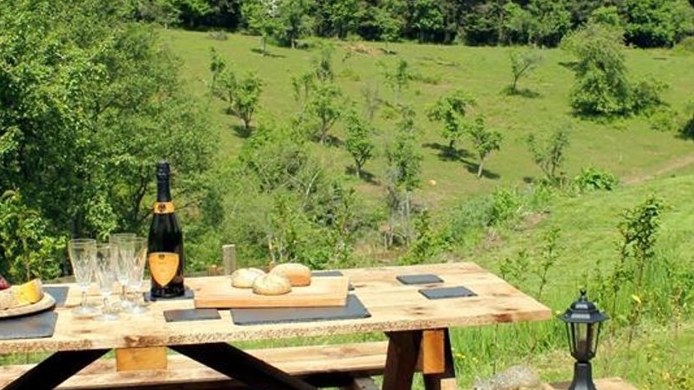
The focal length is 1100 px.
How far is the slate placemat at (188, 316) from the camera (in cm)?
247.5
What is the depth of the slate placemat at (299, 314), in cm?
247.3
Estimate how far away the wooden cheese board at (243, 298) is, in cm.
256.2
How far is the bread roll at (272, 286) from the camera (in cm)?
259.2
